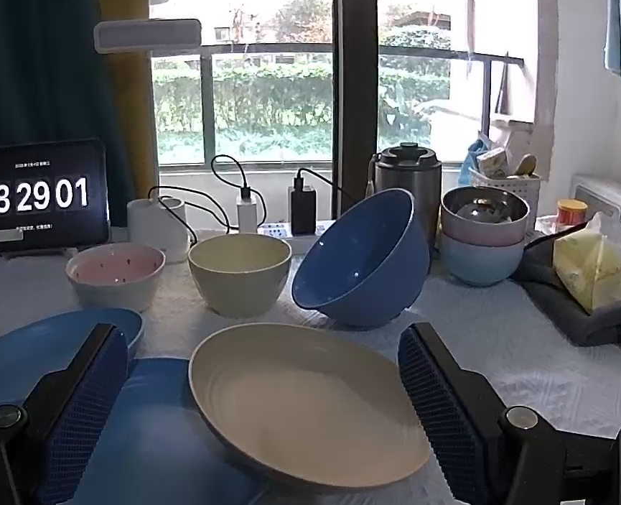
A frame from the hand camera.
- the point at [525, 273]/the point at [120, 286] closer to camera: point at [120, 286]
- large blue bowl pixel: [362, 256]
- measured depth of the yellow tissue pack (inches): 16.0
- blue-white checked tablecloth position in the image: Blue-white checked tablecloth not visible.
